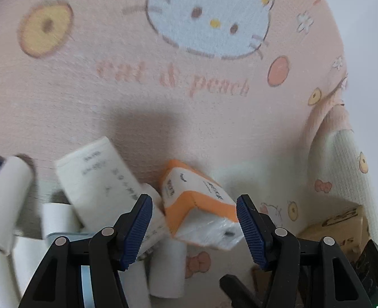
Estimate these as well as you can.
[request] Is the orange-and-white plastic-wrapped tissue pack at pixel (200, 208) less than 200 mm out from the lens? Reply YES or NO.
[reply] YES
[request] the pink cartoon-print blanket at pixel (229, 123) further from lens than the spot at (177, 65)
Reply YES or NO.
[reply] YES
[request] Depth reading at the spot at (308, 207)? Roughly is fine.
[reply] approx. 418 mm
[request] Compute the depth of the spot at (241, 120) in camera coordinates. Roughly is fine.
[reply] approx. 291 mm
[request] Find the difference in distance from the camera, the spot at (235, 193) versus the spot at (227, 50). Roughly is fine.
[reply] approx. 116 mm
